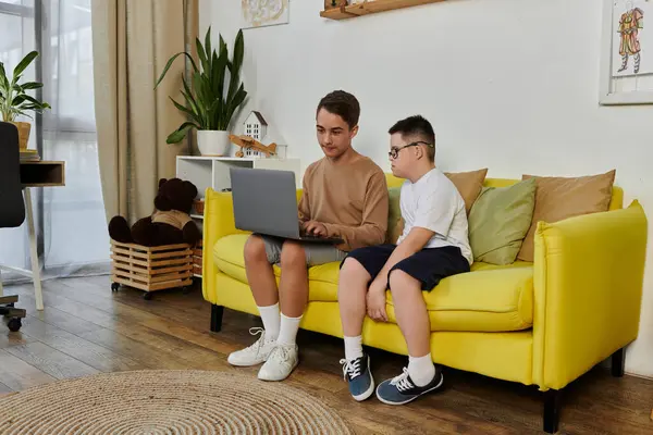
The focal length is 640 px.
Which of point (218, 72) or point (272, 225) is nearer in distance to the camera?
point (272, 225)

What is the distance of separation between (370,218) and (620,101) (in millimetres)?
942

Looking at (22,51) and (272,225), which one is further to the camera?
(22,51)

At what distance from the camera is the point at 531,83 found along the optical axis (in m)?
2.42

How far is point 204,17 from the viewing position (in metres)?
3.84

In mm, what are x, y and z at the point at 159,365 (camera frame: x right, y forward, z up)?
(-574, 2184, -510)

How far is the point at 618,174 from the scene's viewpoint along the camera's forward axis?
7.23ft

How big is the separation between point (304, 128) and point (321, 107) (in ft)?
3.28

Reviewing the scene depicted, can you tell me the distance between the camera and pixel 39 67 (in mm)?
3523

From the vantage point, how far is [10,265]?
3.36 meters

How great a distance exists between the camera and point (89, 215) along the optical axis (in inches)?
146

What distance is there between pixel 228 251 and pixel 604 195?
1.34 meters

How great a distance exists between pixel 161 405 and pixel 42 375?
0.51 meters

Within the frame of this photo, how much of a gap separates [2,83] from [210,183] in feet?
3.95

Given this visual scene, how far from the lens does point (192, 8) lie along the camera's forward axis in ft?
12.6

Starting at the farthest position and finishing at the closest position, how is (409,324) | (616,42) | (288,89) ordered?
1. (288,89)
2. (616,42)
3. (409,324)

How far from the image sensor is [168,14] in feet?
12.0

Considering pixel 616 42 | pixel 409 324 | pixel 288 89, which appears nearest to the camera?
pixel 409 324

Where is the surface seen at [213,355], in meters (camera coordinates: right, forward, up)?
(-0.41, 2.32, -0.50)

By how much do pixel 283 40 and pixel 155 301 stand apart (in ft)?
4.93

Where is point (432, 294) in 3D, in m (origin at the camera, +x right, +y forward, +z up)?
(0.30, 1.81, -0.22)

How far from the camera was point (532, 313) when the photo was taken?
1.68 metres

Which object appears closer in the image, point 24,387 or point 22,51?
point 24,387
